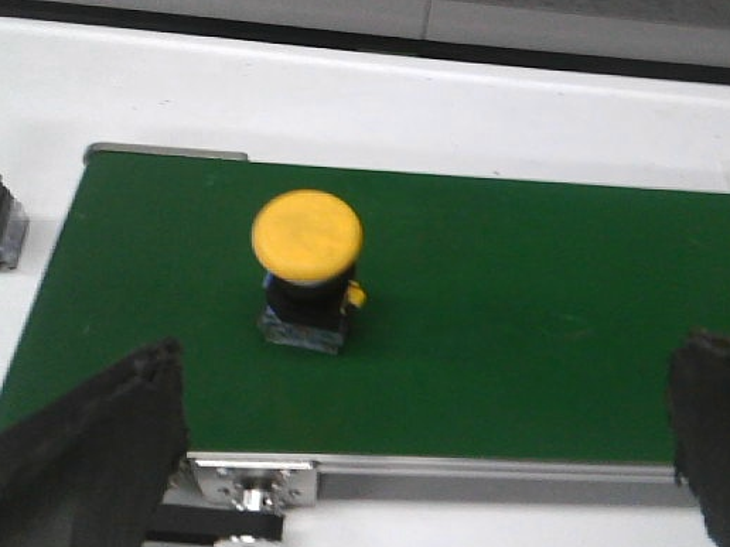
The real width of the yellow button at pixel <307, 232> is roughly 38 mm.
The depth of the yellow button at pixel <307, 232> is 242 mm.
